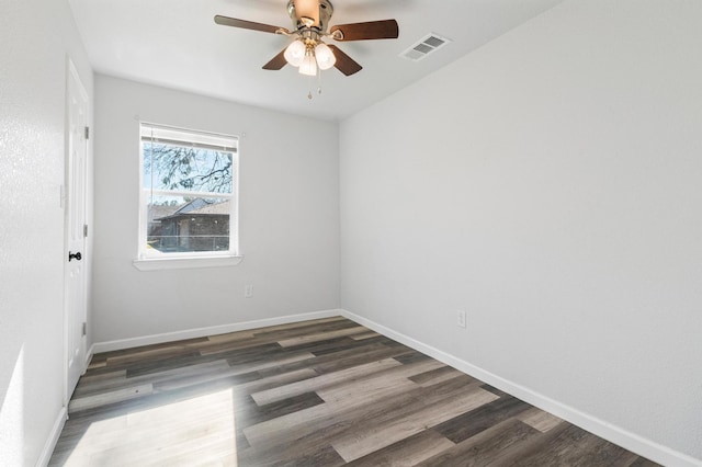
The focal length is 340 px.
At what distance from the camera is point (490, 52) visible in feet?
8.22

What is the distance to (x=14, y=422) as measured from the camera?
4.14 feet

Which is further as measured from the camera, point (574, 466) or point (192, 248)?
point (192, 248)

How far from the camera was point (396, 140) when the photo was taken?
11.4 ft

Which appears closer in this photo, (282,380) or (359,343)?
(282,380)

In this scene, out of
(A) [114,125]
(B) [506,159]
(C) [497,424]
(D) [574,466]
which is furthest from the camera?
(A) [114,125]

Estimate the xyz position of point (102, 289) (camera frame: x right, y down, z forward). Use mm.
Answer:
(-2271, 516, 3113)

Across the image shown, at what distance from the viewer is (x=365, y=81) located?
3182 mm

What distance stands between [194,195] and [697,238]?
3.86 meters

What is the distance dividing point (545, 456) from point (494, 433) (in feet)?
0.87

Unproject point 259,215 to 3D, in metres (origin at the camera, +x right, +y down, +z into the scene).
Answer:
(-1.05, -0.21, 3.90)

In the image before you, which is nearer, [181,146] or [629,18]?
[629,18]

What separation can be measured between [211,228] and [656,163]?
3671 millimetres

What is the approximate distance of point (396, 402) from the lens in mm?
2256

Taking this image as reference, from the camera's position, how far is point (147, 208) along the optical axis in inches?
133

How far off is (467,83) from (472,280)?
1.55 meters

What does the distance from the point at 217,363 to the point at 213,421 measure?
91 centimetres

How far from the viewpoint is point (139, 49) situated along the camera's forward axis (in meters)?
2.65

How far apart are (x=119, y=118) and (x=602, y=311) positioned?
13.4ft

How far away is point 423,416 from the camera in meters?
2.11

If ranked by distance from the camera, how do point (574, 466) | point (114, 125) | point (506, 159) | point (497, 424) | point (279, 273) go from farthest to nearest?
point (279, 273)
point (114, 125)
point (506, 159)
point (497, 424)
point (574, 466)

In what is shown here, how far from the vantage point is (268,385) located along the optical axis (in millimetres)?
2506

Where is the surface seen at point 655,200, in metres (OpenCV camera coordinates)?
(1.53, -0.17, 1.71)
